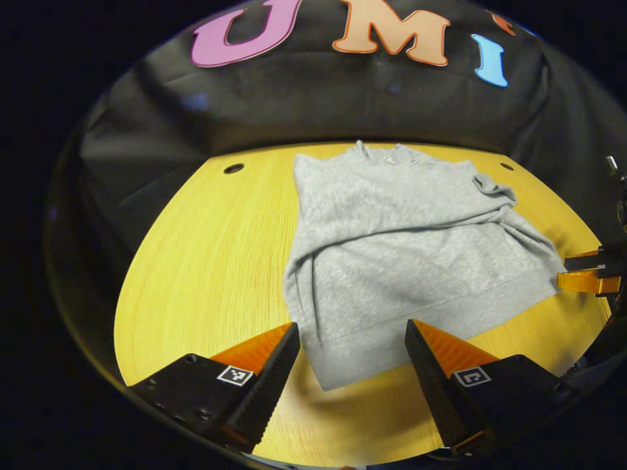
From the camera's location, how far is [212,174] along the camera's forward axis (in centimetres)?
48.2

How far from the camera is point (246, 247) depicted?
27.2cm

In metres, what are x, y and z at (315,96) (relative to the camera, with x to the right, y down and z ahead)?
(-0.016, -0.391, 0.420)

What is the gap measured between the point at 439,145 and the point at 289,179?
47.3 cm

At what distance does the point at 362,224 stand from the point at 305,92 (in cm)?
43.0

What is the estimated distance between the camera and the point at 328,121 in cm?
47.9

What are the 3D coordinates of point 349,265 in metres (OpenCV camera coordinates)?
(0.039, 0.038, 0.223)

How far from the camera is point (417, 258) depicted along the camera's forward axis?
0.214 m

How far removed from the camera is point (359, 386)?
5.11 inches

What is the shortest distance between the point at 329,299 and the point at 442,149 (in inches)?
22.61

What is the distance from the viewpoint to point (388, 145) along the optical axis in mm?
498

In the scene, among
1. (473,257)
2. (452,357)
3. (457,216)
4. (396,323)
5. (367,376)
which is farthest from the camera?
(457,216)

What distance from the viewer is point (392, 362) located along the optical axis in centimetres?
14.0

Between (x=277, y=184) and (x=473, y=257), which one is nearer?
(x=473, y=257)

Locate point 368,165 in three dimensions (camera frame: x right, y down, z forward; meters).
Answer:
(0.110, -0.167, 0.406)

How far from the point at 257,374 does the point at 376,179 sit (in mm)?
370

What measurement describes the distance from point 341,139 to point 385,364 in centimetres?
58.2

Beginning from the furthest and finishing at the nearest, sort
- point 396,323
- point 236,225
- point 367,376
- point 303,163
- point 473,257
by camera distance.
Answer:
point 303,163
point 236,225
point 473,257
point 396,323
point 367,376

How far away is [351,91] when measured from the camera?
15.75 inches

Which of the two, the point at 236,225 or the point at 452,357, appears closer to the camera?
the point at 452,357

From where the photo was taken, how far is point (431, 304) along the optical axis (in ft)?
0.559

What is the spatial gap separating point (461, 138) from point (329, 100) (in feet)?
1.358

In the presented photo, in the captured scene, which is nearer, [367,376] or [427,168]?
[367,376]
